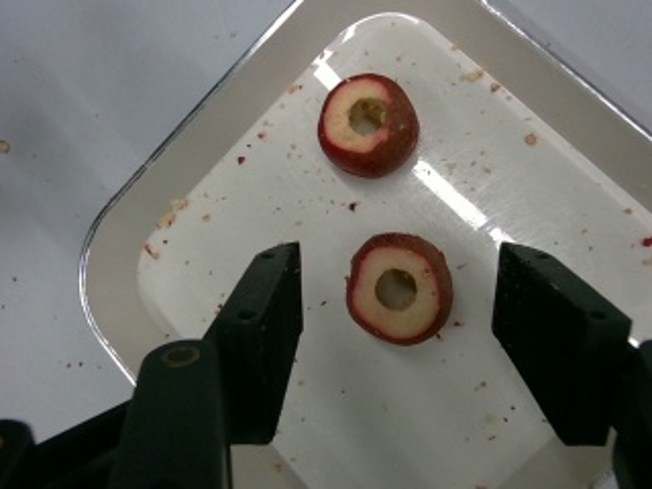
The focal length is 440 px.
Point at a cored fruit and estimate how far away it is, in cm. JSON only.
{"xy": [398, 288], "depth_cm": 11.8}
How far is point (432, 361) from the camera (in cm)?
13.2
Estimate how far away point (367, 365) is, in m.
0.135
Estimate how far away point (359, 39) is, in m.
0.144
